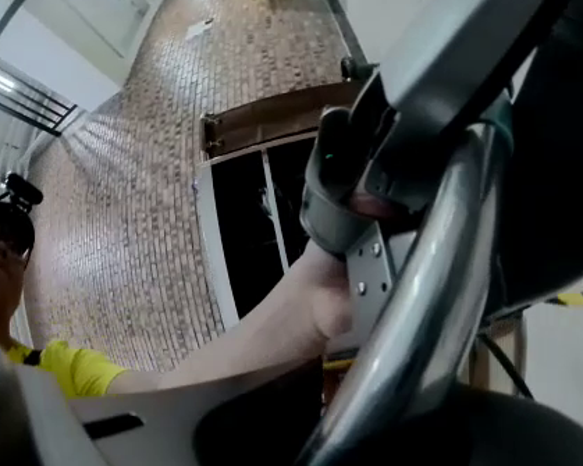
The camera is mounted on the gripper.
<question>Measure how far the spot at pixel 173,89 and the spot at pixel 150,214 are from each other. (Unit: feet) A rough figure will do.</question>
<answer>3</answer>
<question>Could you estimate how far the spot at pixel 169,201 is from the camera? (Unit: feet) A rough figure will do.</question>
<answer>4</answer>
<question>Guess how far the spot at pixel 194,283 is from the lens. (Unit: feet) A rough figure will do.</question>
<answer>4</answer>
<question>For the spot at pixel 209,106 and the spot at pixel 219,269, whose distance to the camera is larger?</question>
<answer>spot at pixel 209,106</answer>
<question>what is distance of the spot at pixel 150,214 to the camera
(Unit: feet) A rough figure will do.</question>
<answer>4</answer>
<question>Depth estimate for the spot at pixel 182,141, please. (Unit: feet) A rough figure will do.</question>
<answer>4</answer>
<question>Could you estimate how far the spot at pixel 173,89 is from the camera? (Unit: feet) A rough figure will do.</question>
<answer>4</answer>
